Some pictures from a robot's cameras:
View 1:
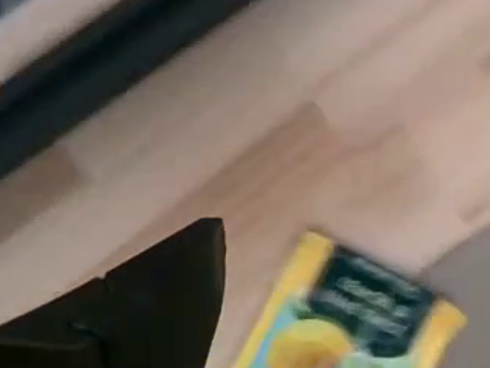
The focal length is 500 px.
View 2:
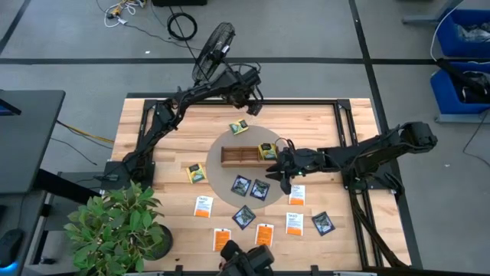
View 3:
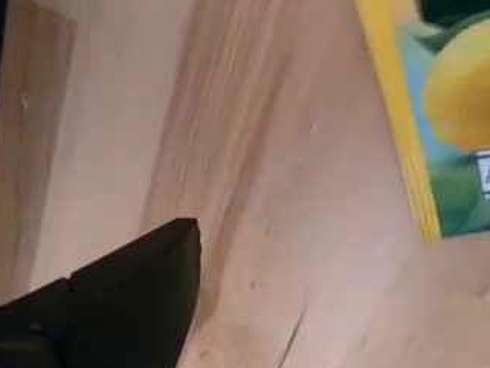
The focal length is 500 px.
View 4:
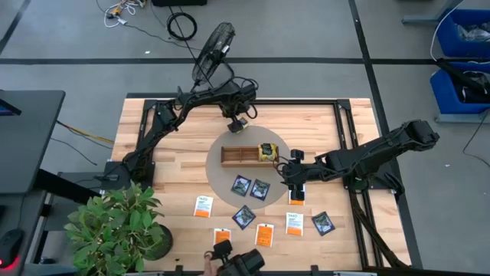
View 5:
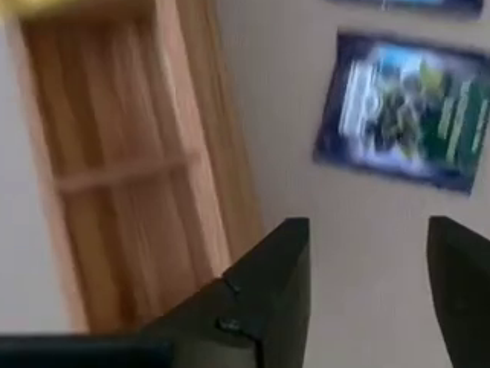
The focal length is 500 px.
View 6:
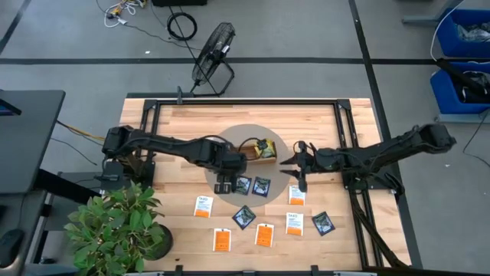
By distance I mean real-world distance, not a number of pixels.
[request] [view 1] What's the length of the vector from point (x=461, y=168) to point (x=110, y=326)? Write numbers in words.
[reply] fourteen centimetres
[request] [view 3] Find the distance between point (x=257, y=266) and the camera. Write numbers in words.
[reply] thirteen centimetres
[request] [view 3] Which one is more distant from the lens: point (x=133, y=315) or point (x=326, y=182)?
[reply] point (x=326, y=182)
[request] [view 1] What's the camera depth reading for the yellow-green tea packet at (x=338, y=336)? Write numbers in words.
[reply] seventeen centimetres
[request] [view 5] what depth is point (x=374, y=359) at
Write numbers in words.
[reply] twenty-four centimetres
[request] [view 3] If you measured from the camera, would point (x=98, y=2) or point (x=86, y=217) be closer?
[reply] point (x=98, y=2)
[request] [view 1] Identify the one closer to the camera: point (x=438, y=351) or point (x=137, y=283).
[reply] point (x=137, y=283)
